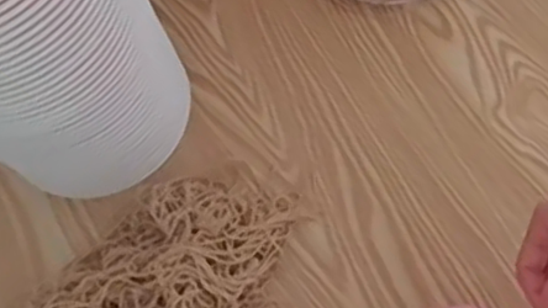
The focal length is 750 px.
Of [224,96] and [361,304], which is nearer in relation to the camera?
[361,304]

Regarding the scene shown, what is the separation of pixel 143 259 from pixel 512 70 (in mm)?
360

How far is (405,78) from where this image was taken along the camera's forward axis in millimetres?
681

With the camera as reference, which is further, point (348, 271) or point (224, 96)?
point (224, 96)

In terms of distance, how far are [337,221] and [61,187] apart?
231 millimetres

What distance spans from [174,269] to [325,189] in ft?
0.490

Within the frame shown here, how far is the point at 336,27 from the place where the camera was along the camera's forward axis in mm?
703

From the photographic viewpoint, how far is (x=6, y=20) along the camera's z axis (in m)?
0.450

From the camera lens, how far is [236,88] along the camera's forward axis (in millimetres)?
698

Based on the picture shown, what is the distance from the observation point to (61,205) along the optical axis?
68.7 centimetres

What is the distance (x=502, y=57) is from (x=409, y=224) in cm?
18.5

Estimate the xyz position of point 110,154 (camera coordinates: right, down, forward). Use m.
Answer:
(-0.126, -0.001, 0.619)

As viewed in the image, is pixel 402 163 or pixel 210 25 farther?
pixel 210 25

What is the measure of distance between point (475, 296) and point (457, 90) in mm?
185

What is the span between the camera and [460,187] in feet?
2.098

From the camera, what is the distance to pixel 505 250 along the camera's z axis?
61.6cm

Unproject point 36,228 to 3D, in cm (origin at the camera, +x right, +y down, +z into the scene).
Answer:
(-19.7, 6.0, 68.4)

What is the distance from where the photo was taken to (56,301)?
0.610m

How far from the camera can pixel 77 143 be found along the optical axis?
0.587 m

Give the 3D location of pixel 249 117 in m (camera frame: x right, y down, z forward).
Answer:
(-0.021, -0.034, 0.687)

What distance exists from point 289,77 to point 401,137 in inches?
4.70
